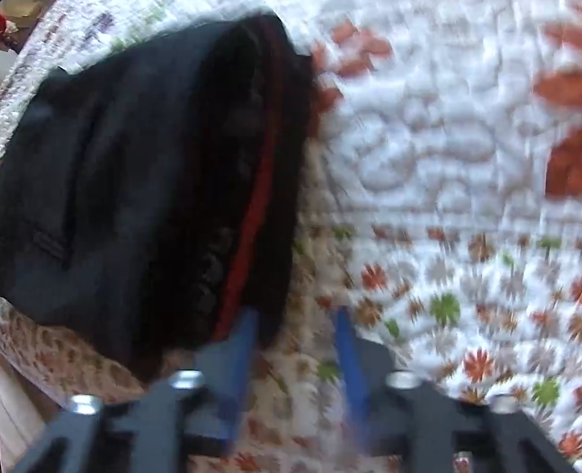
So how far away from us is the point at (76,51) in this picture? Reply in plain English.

Its depth is about 37 cm.

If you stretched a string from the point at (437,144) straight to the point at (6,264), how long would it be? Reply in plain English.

Close to 31 cm.

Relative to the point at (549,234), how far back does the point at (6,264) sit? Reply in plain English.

7 cm.

